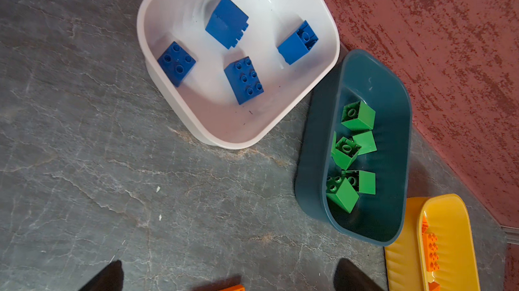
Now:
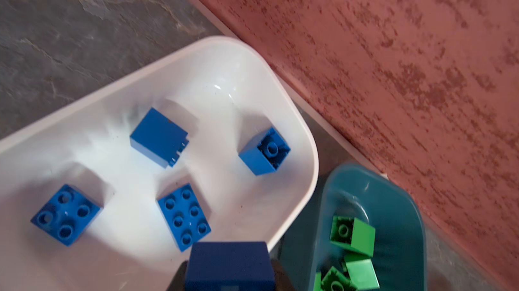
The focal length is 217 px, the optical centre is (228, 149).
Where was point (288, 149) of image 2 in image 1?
[316, 39]
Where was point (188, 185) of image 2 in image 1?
[248, 57]
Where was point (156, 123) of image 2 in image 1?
[228, 6]
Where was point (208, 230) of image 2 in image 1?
[262, 89]
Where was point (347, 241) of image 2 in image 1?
[355, 117]
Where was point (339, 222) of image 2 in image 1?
[348, 108]
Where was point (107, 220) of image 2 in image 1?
[194, 76]
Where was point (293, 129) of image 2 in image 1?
[322, 21]
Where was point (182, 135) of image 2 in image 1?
[245, 18]
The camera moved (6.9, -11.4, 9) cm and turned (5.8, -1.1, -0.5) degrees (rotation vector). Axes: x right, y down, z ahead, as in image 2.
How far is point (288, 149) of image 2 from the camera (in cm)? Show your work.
Match in image 1: (316, 39)
Lens distortion: small, but non-square pixels can throw off triangulation
Depth ~ 22.6 cm
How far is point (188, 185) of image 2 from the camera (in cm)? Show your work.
Match in image 1: (248, 57)
Lens distortion: small, but non-square pixels can throw off triangulation
Depth ~ 20.1 cm
